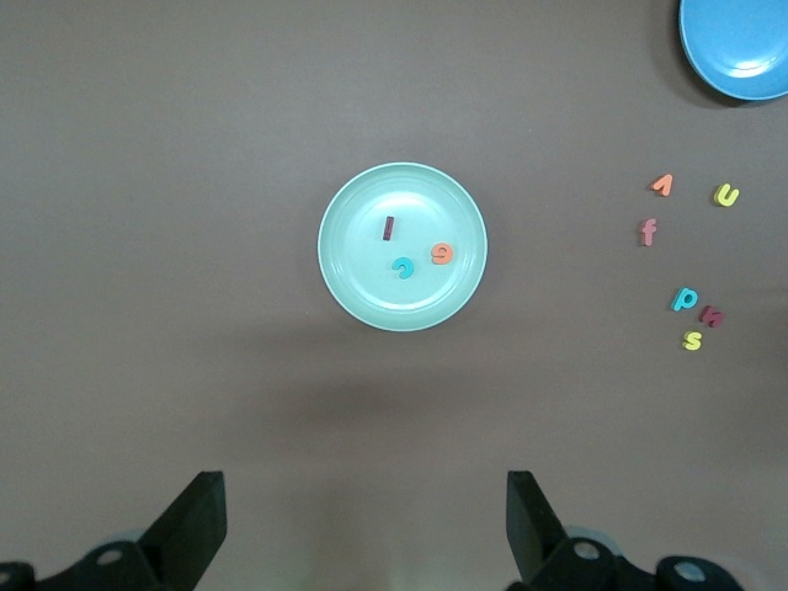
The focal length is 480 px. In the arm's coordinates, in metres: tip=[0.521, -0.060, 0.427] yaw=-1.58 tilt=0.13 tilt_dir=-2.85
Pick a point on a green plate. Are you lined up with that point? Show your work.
Green plate: at (357, 277)
Going straight down, the gripper lands at: (375, 279)
Error right in the picture: about -0.021 m
Error up in the picture: about 0.003 m
Picture right, in the arm's axes = (cos(yaw), sin(yaw)) = (cos(-1.58), sin(-1.58)) = (-0.009, -1.000)
Picture up, in the arm's axes = (-sin(yaw), cos(yaw)) = (1.000, -0.009)
Move = error right * picture right + error up * picture up = -0.021 * (-0.009, -1.000) + 0.003 * (1.000, -0.009) = (0.003, 0.021) m
Goal = tip + move = (0.521, -0.060) + (0.003, 0.021) = (0.524, -0.039) m
Length of the move = sqrt(0.003^2 + 0.021^2) = 0.021 m
Lined up (within 0.02 m)? 0.021 >= 0.02, so no
